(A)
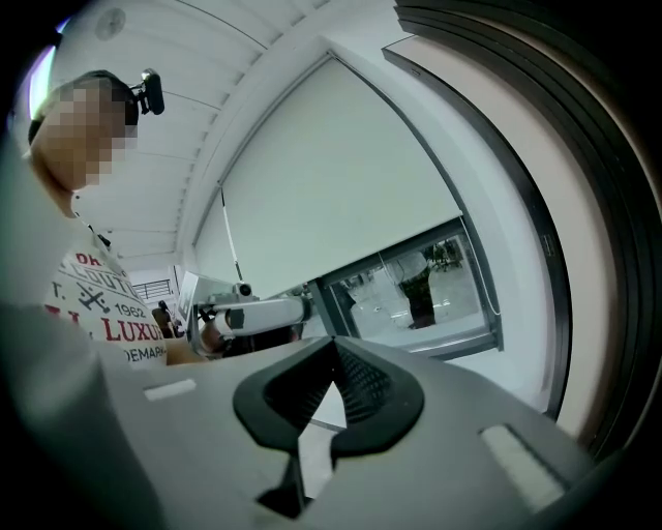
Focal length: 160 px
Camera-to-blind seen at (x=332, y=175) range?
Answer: 79.8 cm
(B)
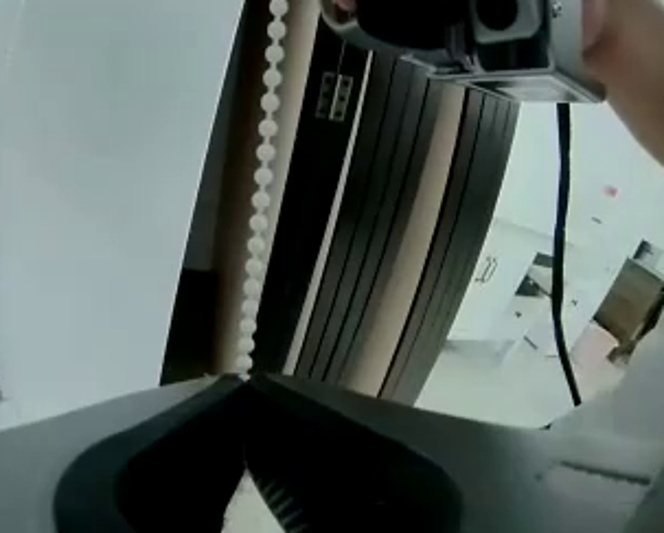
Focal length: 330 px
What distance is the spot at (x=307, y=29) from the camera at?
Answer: 28.3 cm
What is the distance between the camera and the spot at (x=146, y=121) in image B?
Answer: 24.3 cm
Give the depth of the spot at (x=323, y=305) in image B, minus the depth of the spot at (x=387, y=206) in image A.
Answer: -9.4 cm
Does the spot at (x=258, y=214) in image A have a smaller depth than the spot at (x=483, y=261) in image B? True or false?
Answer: true
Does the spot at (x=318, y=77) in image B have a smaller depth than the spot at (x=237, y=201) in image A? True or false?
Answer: true
